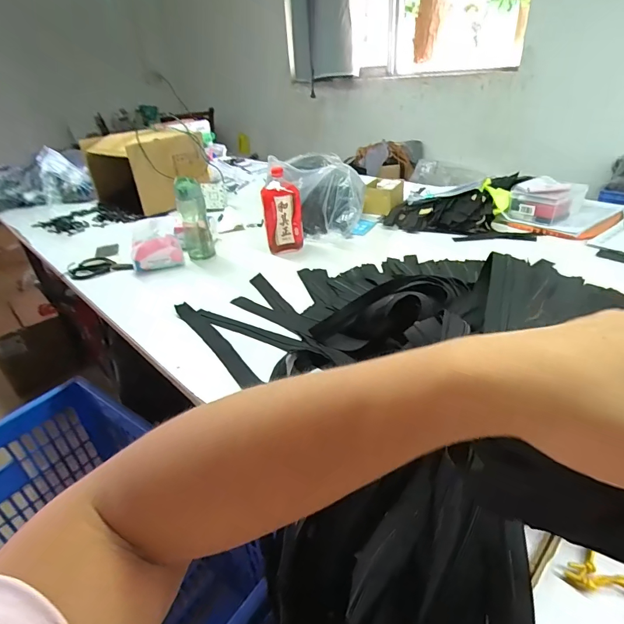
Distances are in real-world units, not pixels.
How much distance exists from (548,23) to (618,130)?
2.284 feet

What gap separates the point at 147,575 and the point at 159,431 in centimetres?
6.4

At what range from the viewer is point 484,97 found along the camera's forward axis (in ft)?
7.912

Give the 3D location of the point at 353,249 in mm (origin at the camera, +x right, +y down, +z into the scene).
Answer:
(111, -168, 1081)

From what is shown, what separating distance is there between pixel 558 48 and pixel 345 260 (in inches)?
81.95

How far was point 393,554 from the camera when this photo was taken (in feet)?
1.160

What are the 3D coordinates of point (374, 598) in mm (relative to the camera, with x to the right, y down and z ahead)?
(53, 245, 342)

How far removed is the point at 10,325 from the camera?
202.0 centimetres

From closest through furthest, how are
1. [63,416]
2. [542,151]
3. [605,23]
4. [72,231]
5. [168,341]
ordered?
[63,416] < [168,341] < [72,231] < [605,23] < [542,151]

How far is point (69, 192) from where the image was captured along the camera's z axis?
1777 millimetres

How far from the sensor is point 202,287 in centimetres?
114.6

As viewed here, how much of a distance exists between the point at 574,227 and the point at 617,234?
97mm

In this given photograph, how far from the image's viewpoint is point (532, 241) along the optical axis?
1.028 meters

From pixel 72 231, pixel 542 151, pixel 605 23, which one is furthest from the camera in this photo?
pixel 542 151

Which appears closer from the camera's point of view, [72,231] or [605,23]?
[72,231]

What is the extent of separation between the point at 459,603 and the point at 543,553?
114 mm

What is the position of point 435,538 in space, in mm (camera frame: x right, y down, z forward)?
(108, 198, 349)

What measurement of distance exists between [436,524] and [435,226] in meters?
0.916

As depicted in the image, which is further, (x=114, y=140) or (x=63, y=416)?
(x=114, y=140)

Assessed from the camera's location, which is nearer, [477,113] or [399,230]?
[399,230]

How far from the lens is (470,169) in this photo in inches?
104.06

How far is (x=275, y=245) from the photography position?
106.0 centimetres

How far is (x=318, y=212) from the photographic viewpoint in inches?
44.02
